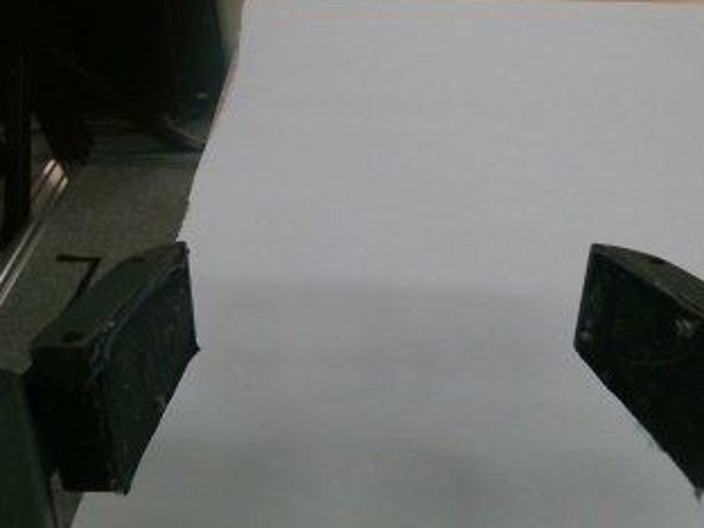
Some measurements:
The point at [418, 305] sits 6.1 in from the camera.
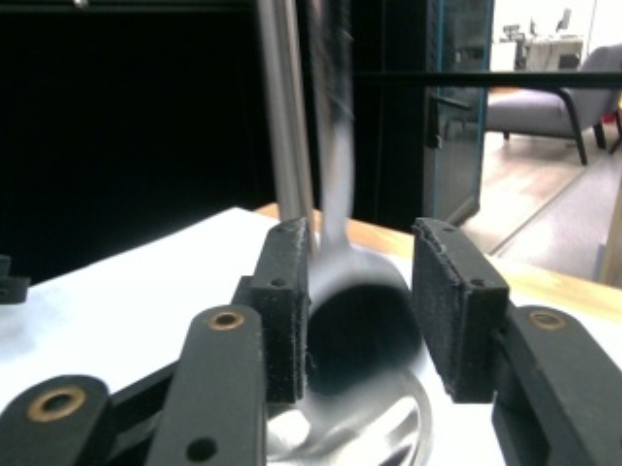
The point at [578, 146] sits 118.5 in from the camera.
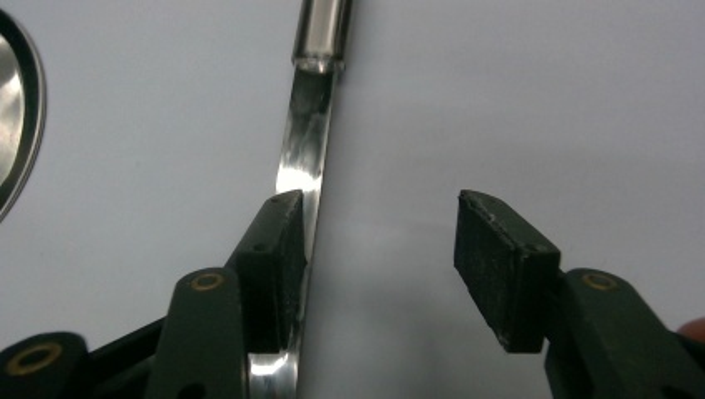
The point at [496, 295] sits 3.0 in from the camera.
